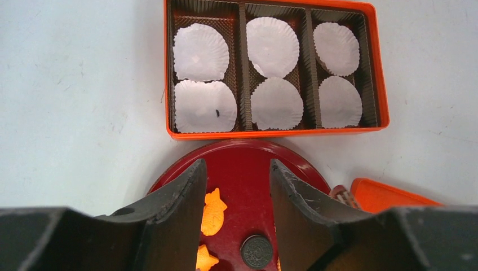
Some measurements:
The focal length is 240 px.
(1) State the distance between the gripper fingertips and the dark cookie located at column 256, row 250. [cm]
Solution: About 23.8 centimetres.
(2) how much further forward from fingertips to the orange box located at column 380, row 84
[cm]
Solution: That'd be 21.2 centimetres.
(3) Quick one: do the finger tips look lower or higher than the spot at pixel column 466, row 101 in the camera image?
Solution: The finger tips are lower in the camera image.
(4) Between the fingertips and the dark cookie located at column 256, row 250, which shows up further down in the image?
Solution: In the image, the dark cookie located at column 256, row 250 appears further down.
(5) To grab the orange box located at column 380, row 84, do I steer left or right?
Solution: Looks like right.
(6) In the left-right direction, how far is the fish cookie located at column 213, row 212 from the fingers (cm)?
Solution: I'd say 3.6 centimetres to the left.
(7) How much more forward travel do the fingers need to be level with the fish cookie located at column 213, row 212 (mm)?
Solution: About 53 millimetres along the axis.
